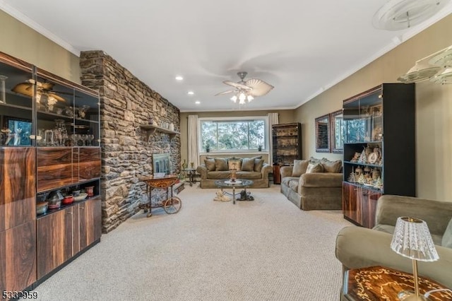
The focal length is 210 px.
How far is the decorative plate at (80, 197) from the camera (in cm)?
251.6
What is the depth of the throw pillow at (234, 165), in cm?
484.6
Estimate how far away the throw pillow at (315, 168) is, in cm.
451.6
